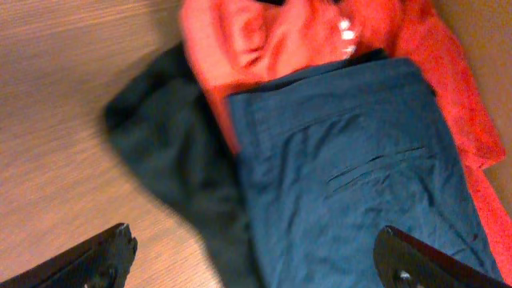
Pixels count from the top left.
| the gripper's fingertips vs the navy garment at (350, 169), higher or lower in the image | lower |
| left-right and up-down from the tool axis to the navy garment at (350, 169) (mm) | 92 to the right; 54 down |
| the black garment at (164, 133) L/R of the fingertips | left |
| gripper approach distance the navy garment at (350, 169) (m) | 0.14 |
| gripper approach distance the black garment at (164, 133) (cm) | 11 |
